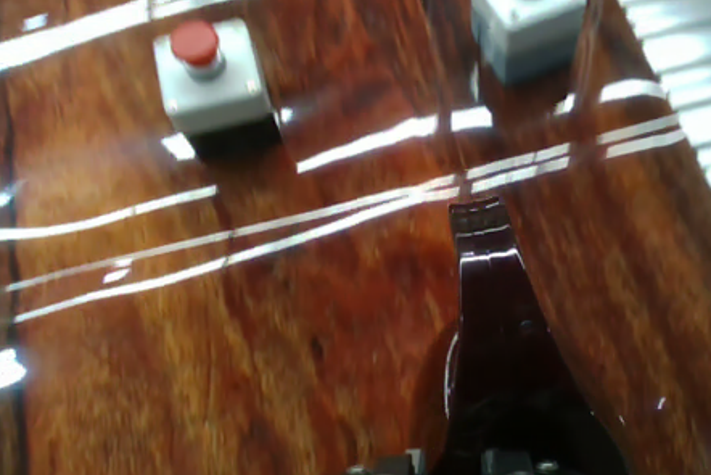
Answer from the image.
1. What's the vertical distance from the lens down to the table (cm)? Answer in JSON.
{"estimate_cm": 51.7}
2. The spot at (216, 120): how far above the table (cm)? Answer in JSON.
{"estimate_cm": 4.9}
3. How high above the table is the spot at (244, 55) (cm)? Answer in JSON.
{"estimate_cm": 6.8}
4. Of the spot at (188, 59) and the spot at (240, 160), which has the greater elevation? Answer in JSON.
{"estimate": "spot at (188, 59)"}
